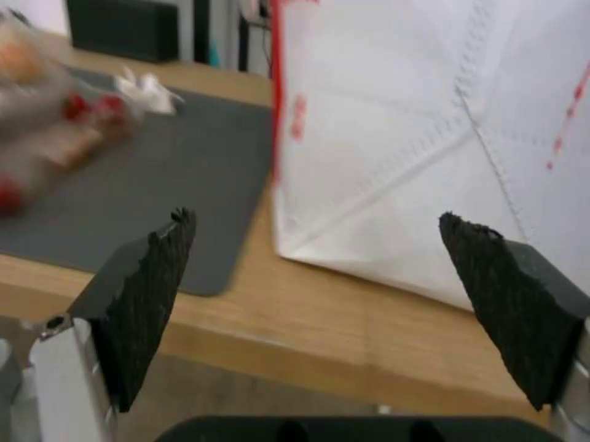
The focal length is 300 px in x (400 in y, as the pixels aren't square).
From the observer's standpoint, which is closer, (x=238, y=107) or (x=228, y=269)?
(x=228, y=269)

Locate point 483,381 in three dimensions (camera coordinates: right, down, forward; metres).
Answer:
(0.115, 0.073, 0.182)

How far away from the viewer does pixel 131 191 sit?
0.881ft

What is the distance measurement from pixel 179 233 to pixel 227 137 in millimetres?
305

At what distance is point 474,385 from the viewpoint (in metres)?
0.179

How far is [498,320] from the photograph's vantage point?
0.310 ft

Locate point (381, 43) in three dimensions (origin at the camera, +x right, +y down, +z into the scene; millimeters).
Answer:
(49, -77, 172)

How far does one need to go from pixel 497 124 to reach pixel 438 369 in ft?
0.369

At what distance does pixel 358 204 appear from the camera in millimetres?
196

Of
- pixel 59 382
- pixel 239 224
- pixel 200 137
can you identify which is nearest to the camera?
pixel 59 382

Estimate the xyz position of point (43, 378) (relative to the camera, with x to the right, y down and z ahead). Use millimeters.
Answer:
(-52, 24, 61)

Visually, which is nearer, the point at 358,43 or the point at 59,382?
the point at 59,382

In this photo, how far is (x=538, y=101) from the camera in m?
0.156

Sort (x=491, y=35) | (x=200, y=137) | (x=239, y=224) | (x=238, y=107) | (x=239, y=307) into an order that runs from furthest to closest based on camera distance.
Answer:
1. (x=238, y=107)
2. (x=200, y=137)
3. (x=239, y=224)
4. (x=239, y=307)
5. (x=491, y=35)

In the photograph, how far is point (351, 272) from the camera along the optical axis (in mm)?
211

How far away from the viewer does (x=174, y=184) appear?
29.0cm

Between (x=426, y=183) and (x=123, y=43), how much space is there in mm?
723

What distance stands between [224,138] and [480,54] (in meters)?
0.307

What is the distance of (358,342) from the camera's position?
18.7 cm

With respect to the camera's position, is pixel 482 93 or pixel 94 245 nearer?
pixel 482 93

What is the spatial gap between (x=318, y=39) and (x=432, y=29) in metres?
0.064

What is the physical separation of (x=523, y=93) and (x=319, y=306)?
0.148 m

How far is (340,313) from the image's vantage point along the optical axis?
20.1 centimetres
